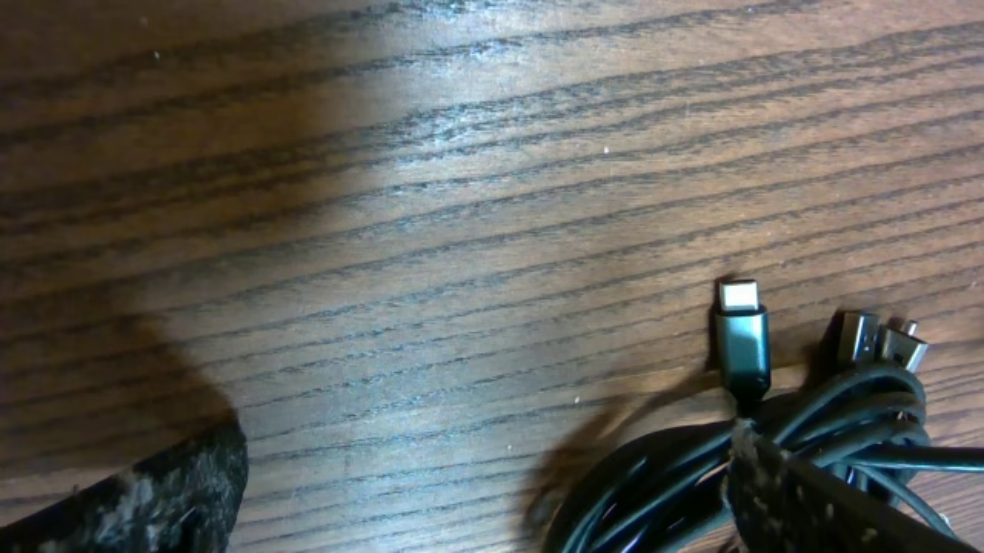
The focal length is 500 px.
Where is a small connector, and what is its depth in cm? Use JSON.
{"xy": [740, 317], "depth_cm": 11.9}
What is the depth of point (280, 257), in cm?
8.6
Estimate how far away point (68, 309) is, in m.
0.08
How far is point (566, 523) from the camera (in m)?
0.12
